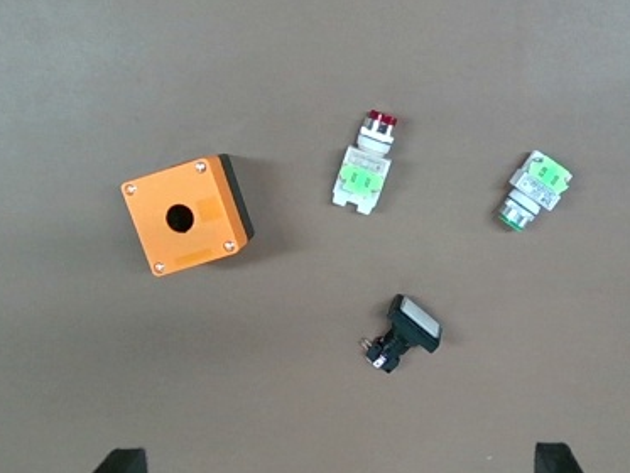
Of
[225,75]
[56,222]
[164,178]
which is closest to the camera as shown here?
[164,178]

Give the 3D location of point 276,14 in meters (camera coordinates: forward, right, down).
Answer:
(0.542, -0.031, -0.184)

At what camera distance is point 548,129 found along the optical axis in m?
0.54

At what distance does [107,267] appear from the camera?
0.60 metres

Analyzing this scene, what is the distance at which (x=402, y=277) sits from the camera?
1.895 feet

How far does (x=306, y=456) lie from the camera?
24.56 inches

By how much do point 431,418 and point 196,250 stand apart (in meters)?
0.27

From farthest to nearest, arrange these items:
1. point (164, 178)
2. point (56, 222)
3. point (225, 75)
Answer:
1. point (56, 222)
2. point (225, 75)
3. point (164, 178)

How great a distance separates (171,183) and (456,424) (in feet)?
1.10

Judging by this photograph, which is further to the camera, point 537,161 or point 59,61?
point 59,61

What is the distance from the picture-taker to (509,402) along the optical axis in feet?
1.94

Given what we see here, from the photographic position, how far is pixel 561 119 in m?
0.53

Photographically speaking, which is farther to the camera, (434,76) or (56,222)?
(56,222)

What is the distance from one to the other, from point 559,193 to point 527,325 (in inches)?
4.80

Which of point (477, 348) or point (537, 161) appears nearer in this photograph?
point (537, 161)

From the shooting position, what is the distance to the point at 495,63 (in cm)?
53.0

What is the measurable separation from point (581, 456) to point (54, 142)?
1.815ft

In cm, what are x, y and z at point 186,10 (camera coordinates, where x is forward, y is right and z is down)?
(55.0, -10.5, -18.7)

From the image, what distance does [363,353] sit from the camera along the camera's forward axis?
596mm

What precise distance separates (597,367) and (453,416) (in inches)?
5.46

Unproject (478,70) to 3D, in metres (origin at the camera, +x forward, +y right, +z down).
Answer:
(0.533, 0.138, -0.140)

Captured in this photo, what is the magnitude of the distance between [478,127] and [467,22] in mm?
87

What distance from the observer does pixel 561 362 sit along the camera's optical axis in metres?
0.58
